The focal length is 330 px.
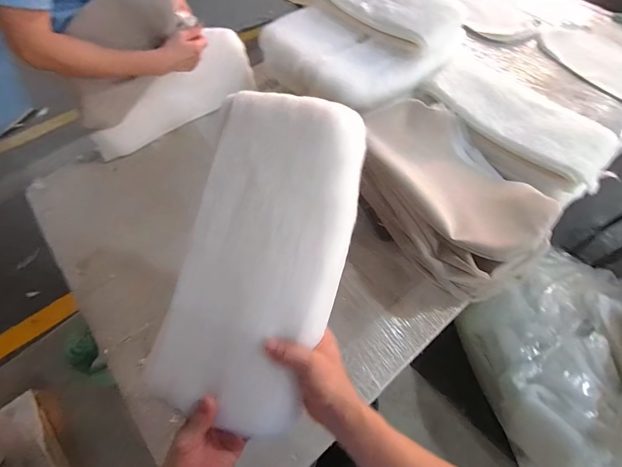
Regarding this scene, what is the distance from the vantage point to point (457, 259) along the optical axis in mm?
653

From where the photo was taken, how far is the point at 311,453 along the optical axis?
606mm

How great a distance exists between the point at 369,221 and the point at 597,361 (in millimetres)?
848

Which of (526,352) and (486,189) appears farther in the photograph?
(526,352)

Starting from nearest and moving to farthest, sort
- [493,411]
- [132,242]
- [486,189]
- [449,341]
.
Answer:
[486,189], [132,242], [493,411], [449,341]

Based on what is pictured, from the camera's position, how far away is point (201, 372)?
0.424 meters

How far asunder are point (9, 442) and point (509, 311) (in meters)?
1.649

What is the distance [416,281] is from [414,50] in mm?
623

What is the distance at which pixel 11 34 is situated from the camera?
703mm

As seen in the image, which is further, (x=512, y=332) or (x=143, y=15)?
(x=512, y=332)

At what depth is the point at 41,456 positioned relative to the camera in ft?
3.653

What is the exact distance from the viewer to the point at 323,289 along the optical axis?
0.440 metres

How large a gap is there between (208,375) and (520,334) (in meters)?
1.029

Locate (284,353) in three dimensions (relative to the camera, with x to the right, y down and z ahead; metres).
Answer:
(-0.032, 0.147, 0.411)

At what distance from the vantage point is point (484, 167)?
0.842m

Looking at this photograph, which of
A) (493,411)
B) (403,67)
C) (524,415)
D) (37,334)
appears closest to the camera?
(403,67)

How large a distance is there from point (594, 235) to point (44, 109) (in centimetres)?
332.3

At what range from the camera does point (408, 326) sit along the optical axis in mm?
718

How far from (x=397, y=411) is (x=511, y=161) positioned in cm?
94.8

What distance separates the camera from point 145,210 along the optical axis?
0.833 meters

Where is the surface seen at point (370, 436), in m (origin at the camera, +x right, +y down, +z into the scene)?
(0.070, 0.238, 0.391)

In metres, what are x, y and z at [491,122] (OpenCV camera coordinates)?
(0.447, -0.276, 0.829)

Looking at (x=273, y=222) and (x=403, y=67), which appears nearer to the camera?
(x=273, y=222)
